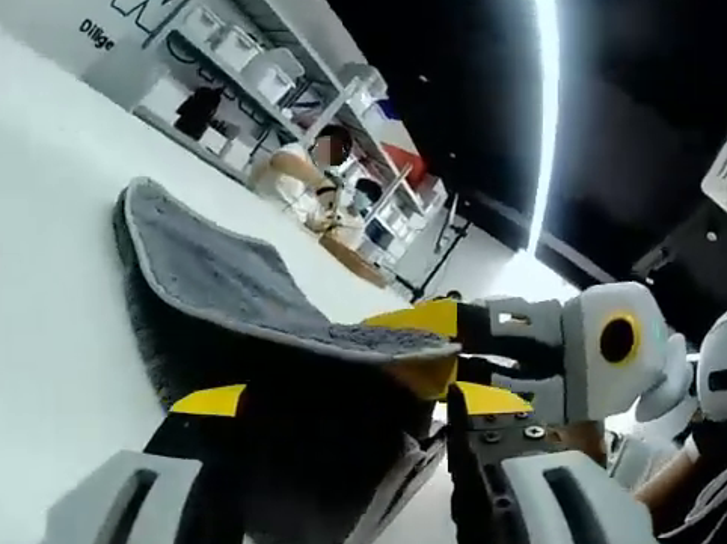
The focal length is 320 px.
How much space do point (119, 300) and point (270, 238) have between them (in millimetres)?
535

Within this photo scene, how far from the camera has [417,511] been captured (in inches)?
6.83

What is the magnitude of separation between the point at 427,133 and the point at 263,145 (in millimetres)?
2501

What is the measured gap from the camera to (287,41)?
6.510 feet

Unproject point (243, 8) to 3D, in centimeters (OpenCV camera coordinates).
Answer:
(-92.9, -206.4, 174.7)

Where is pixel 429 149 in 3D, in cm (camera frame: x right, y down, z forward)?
(103.7, -188.1, 465.5)

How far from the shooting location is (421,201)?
193.50 inches

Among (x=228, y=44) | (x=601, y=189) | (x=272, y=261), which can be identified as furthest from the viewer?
(x=601, y=189)

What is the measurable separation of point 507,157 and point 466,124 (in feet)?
2.21

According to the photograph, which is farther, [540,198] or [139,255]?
[540,198]

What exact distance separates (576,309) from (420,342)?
0.354 feet

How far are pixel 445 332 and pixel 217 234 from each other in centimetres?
25.8

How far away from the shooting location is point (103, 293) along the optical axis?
0.14 meters

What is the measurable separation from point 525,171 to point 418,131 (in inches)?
65.41

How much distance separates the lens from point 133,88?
1127mm

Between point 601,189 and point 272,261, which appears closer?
point 272,261

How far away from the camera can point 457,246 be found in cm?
631.8

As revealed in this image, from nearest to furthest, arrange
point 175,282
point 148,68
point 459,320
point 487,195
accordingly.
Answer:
point 459,320 < point 175,282 < point 148,68 < point 487,195

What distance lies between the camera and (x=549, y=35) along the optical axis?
4.179ft

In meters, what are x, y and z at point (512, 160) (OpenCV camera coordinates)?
(1.905, -1.378, 3.577)

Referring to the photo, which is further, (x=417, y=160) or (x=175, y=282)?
(x=417, y=160)

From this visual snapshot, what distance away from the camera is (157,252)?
192 millimetres

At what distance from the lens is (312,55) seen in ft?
6.61
